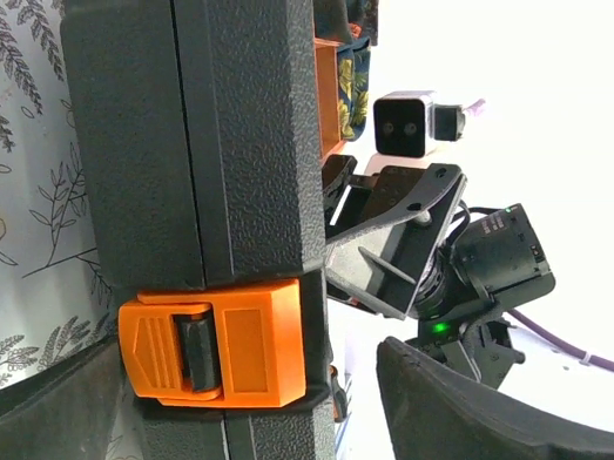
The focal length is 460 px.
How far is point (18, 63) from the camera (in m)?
0.14
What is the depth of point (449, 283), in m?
0.35
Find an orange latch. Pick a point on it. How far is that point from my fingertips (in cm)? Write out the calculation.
Where the fingertips would meet: pixel (250, 344), depth: about 14.9 cm
Orange latch: pixel (254, 325), depth: about 12.4 cm
Forward = object depth - fingertip depth = 12.4 - 14.9 = -2.5 cm
Right of the fingertips: about 0.2 cm
Down from the fingertips: about -0.8 cm
Total distance = sqrt(forward^2 + right^2 + down^2) = sqrt((-2.5)^2 + 0.2^2 + (-0.8)^2) = 2.6 cm
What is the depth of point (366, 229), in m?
0.25
